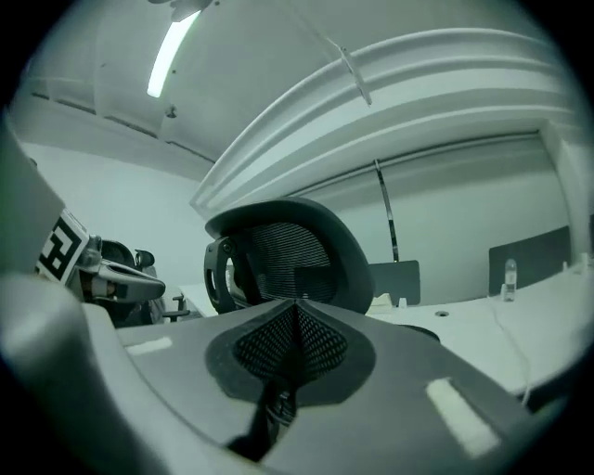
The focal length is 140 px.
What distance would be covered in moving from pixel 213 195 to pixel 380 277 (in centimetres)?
207.5

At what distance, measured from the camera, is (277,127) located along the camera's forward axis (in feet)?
4.93

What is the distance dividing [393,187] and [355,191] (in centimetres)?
29.1

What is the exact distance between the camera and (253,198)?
1.68 m

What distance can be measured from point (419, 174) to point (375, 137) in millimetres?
423

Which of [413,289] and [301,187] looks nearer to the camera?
[413,289]

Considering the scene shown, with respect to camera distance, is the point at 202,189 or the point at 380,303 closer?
the point at 380,303

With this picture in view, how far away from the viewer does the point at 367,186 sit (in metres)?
1.03

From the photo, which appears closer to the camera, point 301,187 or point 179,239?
point 301,187

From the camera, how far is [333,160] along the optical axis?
103.6 cm

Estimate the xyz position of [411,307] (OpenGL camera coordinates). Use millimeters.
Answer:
(573, -376, -548)

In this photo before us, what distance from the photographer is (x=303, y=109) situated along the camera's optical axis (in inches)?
51.29

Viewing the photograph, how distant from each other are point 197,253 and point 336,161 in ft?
7.28

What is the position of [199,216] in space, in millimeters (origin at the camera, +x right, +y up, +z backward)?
(-1610, 272, -2009)

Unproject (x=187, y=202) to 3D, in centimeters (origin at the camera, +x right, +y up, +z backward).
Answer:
(-176.5, 49.1, -189.6)

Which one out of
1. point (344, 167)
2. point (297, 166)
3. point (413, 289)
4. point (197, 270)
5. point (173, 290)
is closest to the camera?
point (413, 289)

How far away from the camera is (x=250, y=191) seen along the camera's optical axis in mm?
1682

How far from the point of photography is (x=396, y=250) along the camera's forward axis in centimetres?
86.7

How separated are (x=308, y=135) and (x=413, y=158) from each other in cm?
85.2

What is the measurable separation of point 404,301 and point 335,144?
117.8cm

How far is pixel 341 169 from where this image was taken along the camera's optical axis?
110.3 cm

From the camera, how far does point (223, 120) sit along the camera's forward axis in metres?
1.67

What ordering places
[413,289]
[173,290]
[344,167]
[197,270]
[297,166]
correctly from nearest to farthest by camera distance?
[413,289]
[344,167]
[297,166]
[173,290]
[197,270]
